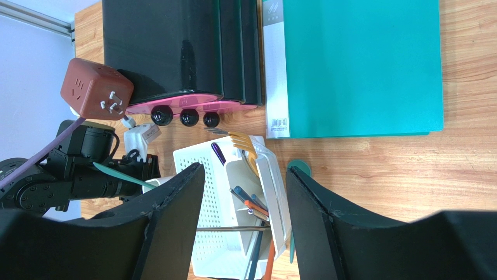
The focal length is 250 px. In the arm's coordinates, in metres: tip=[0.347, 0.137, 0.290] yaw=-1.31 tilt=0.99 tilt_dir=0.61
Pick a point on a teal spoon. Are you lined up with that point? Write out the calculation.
Teal spoon: at (109, 171)
Spot straight below the gripper: (329, 153)
Error right in the image ≈ -0.311 m
Error up in the image ≈ -0.028 m
Image right, in the arm's axes = (cos(yaw), sin(yaw)) = (cos(-1.31), sin(-1.31)) = (0.258, -0.966)
Image up, in the arm's axes = (-sin(yaw), cos(yaw)) = (0.966, 0.258)
Move = error right × image right + error up × image up = -0.311 × (0.258, -0.966) + (-0.028) × (0.966, 0.258) = (-0.107, 0.293) m
Goal = tip + move = (0.347, 0.137) + (-0.107, 0.293) = (0.240, 0.430) m
Distance to move = √((-0.107)² + 0.293²) = 0.312 m
Lined up (within 0.02 m)? 0.312 ≥ 0.02, so no
